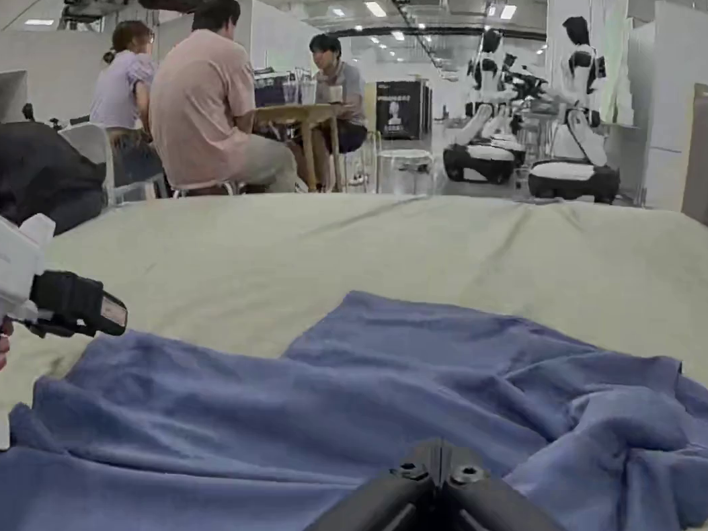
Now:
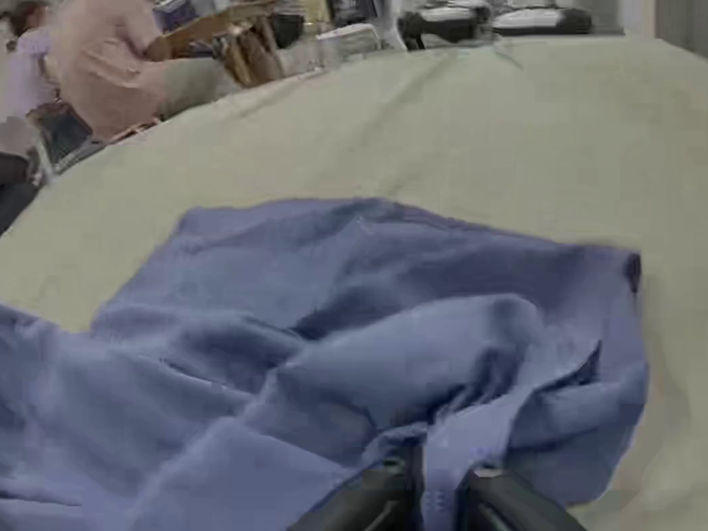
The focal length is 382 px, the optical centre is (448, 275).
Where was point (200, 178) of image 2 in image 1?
[335, 262]
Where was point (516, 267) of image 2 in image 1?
[629, 366]
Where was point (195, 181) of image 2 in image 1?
[331, 264]
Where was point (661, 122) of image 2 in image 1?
[691, 289]
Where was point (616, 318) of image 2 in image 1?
[681, 394]
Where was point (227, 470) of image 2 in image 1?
[502, 450]
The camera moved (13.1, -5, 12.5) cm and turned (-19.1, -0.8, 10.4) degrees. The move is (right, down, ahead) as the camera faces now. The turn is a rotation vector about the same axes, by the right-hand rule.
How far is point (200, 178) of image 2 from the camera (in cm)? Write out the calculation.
Match in image 1: (335, 262)
Lens distortion: too large to triangulate
Depth ≈ 40.5 cm
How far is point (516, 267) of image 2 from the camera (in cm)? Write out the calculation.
Match in image 1: (629, 366)
Lens distortion: too large to triangulate
Depth ≈ 17.8 cm
